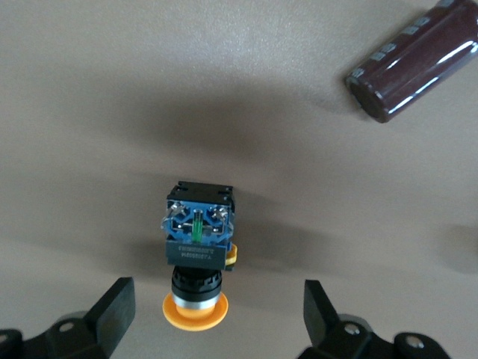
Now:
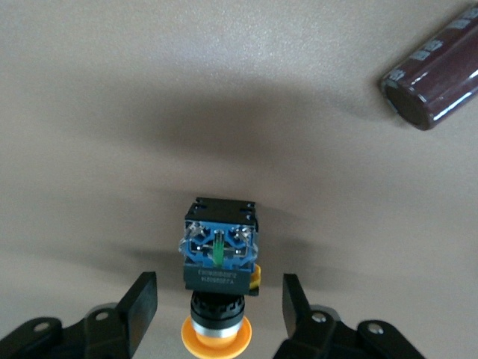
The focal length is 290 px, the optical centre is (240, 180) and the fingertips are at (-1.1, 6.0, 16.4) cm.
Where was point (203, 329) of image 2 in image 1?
[183, 302]
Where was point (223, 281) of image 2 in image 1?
[201, 257]
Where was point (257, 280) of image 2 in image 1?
[233, 257]
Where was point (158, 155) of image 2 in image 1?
[144, 142]
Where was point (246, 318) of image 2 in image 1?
[224, 293]
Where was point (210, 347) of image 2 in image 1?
[190, 318]
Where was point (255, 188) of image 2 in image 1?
[234, 174]
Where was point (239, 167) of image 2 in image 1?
[219, 154]
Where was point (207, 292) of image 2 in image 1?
[186, 267]
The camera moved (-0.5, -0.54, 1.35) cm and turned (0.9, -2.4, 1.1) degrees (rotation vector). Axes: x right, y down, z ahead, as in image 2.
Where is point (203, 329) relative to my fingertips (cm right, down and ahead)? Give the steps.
Match in image 1: (183, 302)
Lens distortion: small
Corrected for the turn = (183, 302) rotated by (-0.9, 2.4, -1.1) degrees = (198, 307)
Parallax in y = 307 - 329 = -22 px
Pixels from centre = 307 - 180 = 127 px
Depth = (focal length · move down - pixels from centre · move ahead) / parallax = (290 · (-0.54) - 127 · 1.35) / (-22) = (-156.6 - 171.45) / (-22) = -328.05 / (-22) = 14.9 cm
Right of the camera = (x - centre x) · depth / focal length = (203 - 240) · 14.9 / 290 = -1.9 cm
Down from the camera = (y - centre y) · depth / focal length = (329 - 180) · 14.9 / 290 = 7.7 cm
Offset = (right, down, depth) - fingertips = (-1.9, 7.7, 14.9) - (-1.1, 6.0, 16.4) = (-0.8, 1.7, -1.5) cm
Would the fingertips close on that exact spot? maybe
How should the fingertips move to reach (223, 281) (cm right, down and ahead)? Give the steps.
Match in image 1: (201, 257)
Lens distortion: small
Corrected for the turn = (201, 257) rotated by (-0.9, 2.4, -1.1) degrees = (215, 262)
Parallax in y = 262 - 281 = -19 px
Pixels from centre = 262 - 180 = 82 px
Depth = (focal length · move down - pixels from centre · move ahead) / parallax = (290 · (-0.54) - 82 · 1.35) / (-19) = (-156.6 - 110.7) / (-19) = -267.3 / (-19) = 14.1 cm
Right of the camera = (x - centre x) · depth / focal length = (223 - 240) · 14.1 / 290 = -0.8 cm
Down from the camera = (y - centre y) · depth / focal length = (281 - 180) · 14.1 / 290 = 4.9 cm
Offset = (right, down, depth) - fingertips = (-0.8, 4.9, 14.1) - (-1.1, 6.0, 16.4) = (0.3, -1.1, -2.3) cm
Would the fingertips close on that exact spot? maybe
